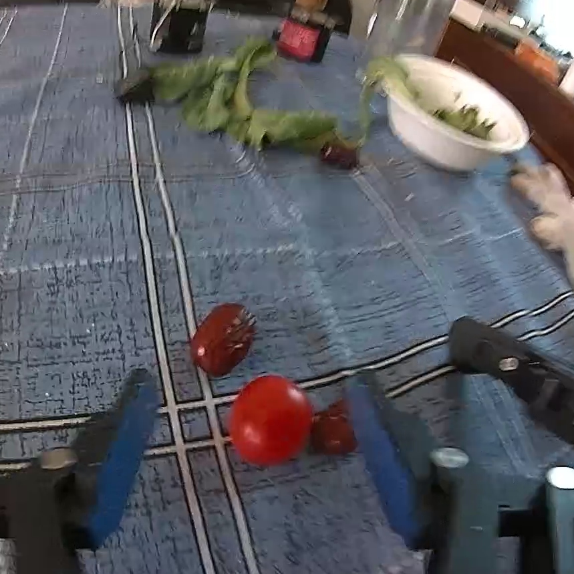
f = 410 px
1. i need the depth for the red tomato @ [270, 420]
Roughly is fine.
Approximately 13 cm
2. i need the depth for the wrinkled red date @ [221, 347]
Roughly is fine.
Approximately 16 cm
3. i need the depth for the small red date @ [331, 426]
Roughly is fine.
Approximately 14 cm
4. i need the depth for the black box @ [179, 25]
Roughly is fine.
Approximately 34 cm
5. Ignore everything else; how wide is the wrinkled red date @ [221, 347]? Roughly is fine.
Approximately 3 cm
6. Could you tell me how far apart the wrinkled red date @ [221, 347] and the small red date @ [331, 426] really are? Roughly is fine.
Approximately 5 cm
